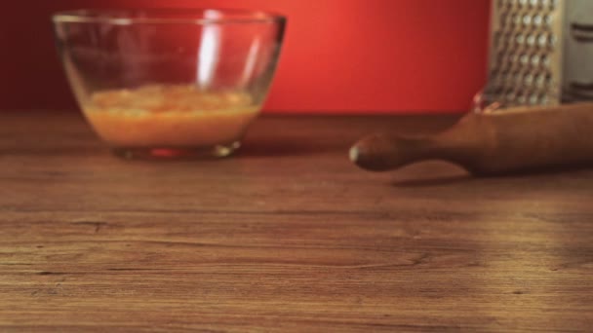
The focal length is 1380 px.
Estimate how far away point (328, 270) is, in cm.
82.9
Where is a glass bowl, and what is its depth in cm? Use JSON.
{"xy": [170, 75], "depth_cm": 117.3}
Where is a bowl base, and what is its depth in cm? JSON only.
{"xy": [177, 152], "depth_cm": 114.8}
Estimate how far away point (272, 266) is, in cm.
83.6
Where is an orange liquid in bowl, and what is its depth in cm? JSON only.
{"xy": [169, 116], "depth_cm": 111.9}
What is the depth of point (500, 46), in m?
1.33
